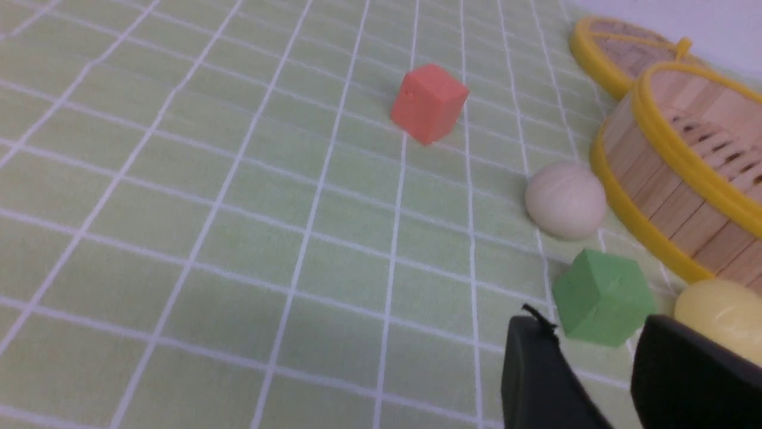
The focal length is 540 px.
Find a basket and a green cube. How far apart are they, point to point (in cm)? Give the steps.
Basket: pixel (675, 151), depth ≈ 36.7 cm
Green cube: pixel (602, 294), depth ≈ 29.0 cm
Offset in the image plane ≈ 11.9 cm
Depth offset = 36.7 − 29.0 = 7.7 cm
Straight-line distance = √(offset in the image plane² + depth offset²) = √(11.9² + 7.7²) = 14.2 cm
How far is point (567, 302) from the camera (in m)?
0.317
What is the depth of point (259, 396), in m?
0.228
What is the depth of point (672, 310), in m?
0.359
